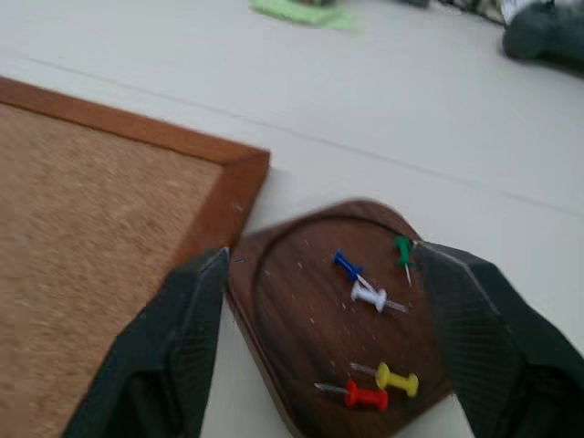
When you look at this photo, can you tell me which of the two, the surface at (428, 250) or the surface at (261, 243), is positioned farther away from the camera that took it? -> The surface at (261, 243).
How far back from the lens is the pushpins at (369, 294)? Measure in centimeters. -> Roughly 15.0 cm.
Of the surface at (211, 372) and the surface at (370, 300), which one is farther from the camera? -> The surface at (370, 300).
